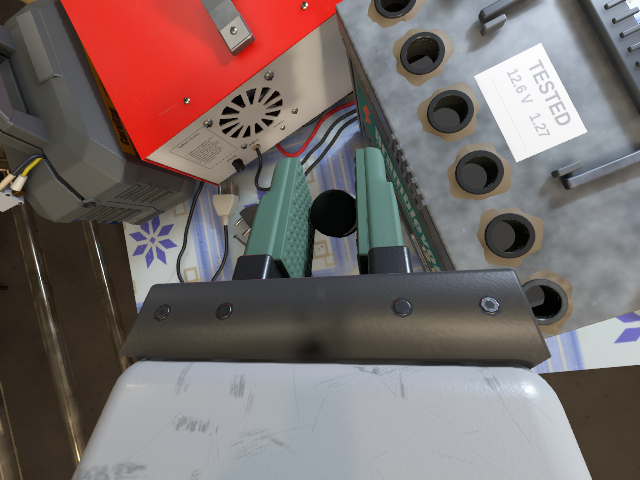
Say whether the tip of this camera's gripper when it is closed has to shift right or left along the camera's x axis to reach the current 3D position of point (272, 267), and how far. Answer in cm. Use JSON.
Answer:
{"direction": "left", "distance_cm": 2.1}

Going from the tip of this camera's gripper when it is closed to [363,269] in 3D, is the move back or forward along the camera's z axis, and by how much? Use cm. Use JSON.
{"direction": "back", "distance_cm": 4.2}

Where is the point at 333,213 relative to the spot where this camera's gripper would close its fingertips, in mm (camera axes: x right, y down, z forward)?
(0, 13, -9)

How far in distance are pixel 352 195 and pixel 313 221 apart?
3.0cm

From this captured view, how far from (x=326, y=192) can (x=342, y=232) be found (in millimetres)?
19

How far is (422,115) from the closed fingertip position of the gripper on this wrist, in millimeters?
84

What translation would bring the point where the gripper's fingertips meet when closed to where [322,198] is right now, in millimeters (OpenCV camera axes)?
(-5, 7, -8)

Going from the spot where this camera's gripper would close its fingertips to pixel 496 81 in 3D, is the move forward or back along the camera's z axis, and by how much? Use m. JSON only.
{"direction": "forward", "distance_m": 0.030}

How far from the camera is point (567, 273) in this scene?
0.496ft

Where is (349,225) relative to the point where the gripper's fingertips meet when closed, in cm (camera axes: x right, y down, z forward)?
(0.7, 1.9, -0.9)

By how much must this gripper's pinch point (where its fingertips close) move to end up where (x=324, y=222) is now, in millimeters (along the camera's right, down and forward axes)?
(-4, 17, -8)

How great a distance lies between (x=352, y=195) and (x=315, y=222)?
0.030 m

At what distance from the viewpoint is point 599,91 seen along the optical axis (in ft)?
0.487

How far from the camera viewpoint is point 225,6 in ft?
0.798

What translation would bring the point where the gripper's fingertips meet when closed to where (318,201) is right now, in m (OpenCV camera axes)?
(-0.007, 0.008, -0.008)

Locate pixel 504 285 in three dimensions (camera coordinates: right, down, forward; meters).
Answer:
(0.040, 0.010, 0.060)

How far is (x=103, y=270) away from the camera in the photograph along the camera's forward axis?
64.3 centimetres

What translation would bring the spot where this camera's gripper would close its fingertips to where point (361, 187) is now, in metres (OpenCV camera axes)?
(0.008, 0.006, -0.031)

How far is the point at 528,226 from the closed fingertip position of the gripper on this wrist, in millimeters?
114

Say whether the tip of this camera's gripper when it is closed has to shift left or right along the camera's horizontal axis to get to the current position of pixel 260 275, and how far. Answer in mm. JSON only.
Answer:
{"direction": "left", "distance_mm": 24}
